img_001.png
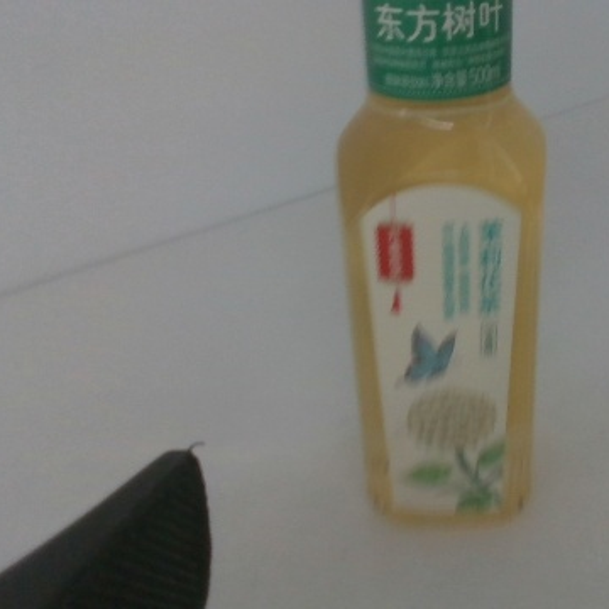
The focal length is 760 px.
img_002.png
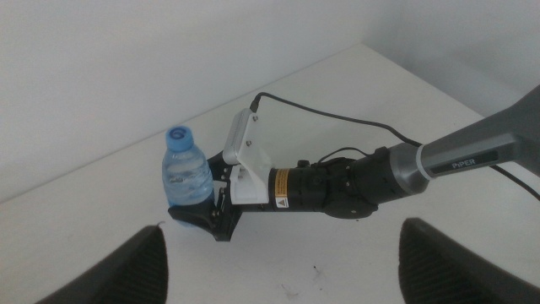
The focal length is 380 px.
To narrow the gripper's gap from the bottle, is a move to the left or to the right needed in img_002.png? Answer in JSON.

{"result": "left"}

